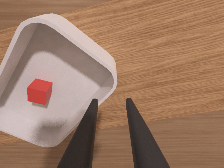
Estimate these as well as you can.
The image puts the block at (39, 91) at a depth of 189 millimeters.
Comparing the tray at (57, 67) with the spot at pixel (47, 131), the nearer to the camera is the tray at (57, 67).
The estimated distance from the spot at pixel (128, 0) to the tray at (57, 67) is 128 millimeters.
Looking through the camera, the spot at pixel (189, 103) is about 240 millimeters away.
Out of the spot at pixel (222, 100) and the spot at pixel (128, 0), closest to the camera is the spot at pixel (128, 0).
The vector from the spot at pixel (19, 67) to the block at (39, 91) has a length of 48 millimeters.
Looking at the spot at pixel (60, 3) and the spot at pixel (19, 67), the camera sits closer to the spot at pixel (60, 3).
In this image, the depth of the spot at pixel (107, 114) is roughly 253 millimeters.
